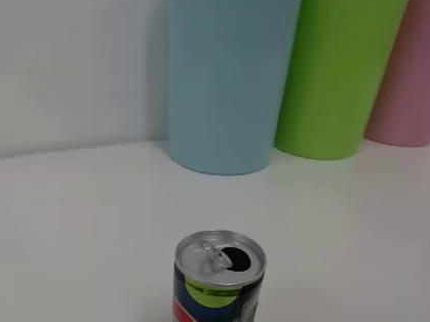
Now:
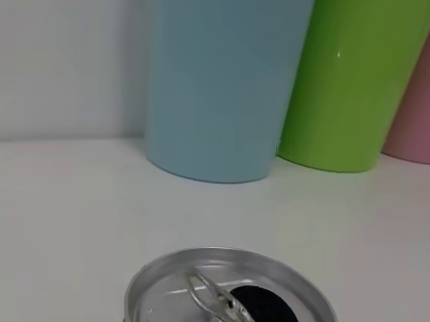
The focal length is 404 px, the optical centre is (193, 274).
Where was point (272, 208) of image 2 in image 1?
[268, 193]
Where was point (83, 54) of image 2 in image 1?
[117, 77]
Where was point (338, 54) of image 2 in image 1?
[319, 66]
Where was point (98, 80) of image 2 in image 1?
[129, 95]
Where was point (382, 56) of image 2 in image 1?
[354, 66]
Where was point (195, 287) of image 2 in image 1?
[205, 248]
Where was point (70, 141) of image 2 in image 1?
[109, 144]
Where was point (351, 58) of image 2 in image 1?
[329, 69]
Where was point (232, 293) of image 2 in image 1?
[221, 250]
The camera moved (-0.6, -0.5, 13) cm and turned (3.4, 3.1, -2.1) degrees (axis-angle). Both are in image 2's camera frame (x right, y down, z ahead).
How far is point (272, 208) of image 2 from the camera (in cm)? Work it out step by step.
In image 1: (268, 193)
Lens distortion: small
Without the rotation = (268, 193) rotated by (-3.4, -3.1, 2.1) degrees = (247, 221)
Disparity in x = 247 − 272 = -25 px
Pixels from centre = 247 − 193 = 54 px
Depth = (focal length × move right − pixels from centre × move ahead) ÷ disparity = (404 × (-0.6) − 54 × 13) ÷ (-25) = (-242.4 − 702) ÷ (-25) = -944.4 ÷ (-25) = 37.8 cm
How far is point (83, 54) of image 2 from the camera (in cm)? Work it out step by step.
In image 1: (117, 77)
Lens distortion: small
Without the rotation = (117, 77) rotated by (-3.4, -3.1, 2.1) degrees = (103, 101)
Disparity in y = 101 − 54 = 47 px
Pixels from centre = 101 − 274 = -173 px
Depth = (focal length × move down − pixels from centre × move ahead) ÷ disparity = (404 × (-0.5) − (-173) × 13) ÷ 47 = (-202 − (-2249)) ÷ 47 = 2047 ÷ 47 = 43.6 cm
